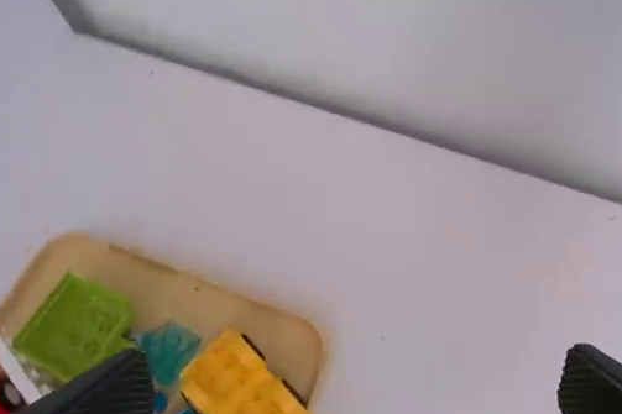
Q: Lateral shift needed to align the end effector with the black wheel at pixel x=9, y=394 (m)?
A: The lateral offset of the black wheel at pixel x=9, y=394 from the gripper fingertips is 0.260 m to the left.
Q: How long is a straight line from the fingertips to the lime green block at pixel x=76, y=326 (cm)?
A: From the end effector fingertips to the lime green block at pixel x=76, y=326 it is 34.4 cm.
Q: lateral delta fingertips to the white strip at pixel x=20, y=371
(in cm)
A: Seen from the wrist camera, the white strip at pixel x=20, y=371 is offset from the fingertips by 24.7 cm to the left.
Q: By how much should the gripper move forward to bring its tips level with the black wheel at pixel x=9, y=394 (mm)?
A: In the gripper's forward direction, the gap from the tips to the black wheel at pixel x=9, y=394 measures 185 mm.
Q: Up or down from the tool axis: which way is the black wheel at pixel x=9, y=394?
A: For pointing at the black wheel at pixel x=9, y=394, the required vertical shift in the gripper's own frame is down.
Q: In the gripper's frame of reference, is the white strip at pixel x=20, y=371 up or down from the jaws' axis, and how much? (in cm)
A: The gripper's vertical error to the white strip at pixel x=20, y=371, expressed in its own frame, is 19.6 cm down.
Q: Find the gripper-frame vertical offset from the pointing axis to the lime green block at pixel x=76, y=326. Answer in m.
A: The up/down move of the end effector in its own frame that lines it up with the lime green block at pixel x=76, y=326 is 0.173 m down.
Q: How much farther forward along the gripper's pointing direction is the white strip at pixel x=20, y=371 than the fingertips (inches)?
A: The remaining forward travel before the fingers are even with the white strip at pixel x=20, y=371 is 7.4 in.
